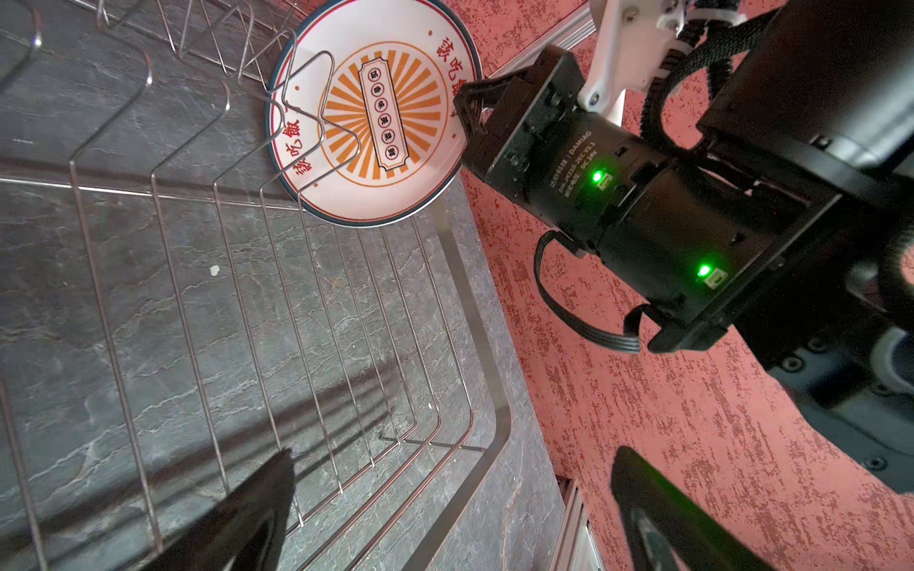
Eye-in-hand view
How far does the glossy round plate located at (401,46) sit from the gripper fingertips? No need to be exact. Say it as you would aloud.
Twenty-eight centimetres.

